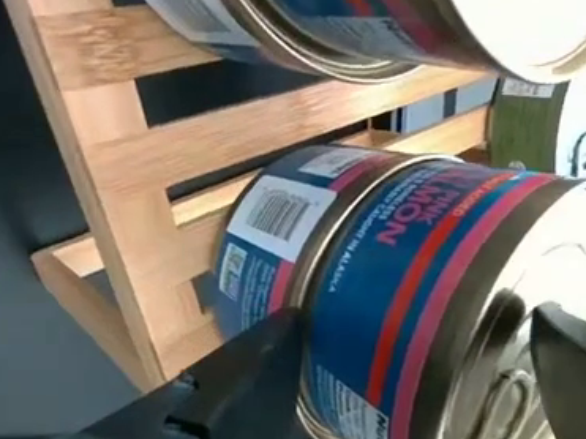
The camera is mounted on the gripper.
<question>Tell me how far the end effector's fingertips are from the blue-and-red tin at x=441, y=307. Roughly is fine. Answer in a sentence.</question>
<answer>It's 0.02m.</answer>
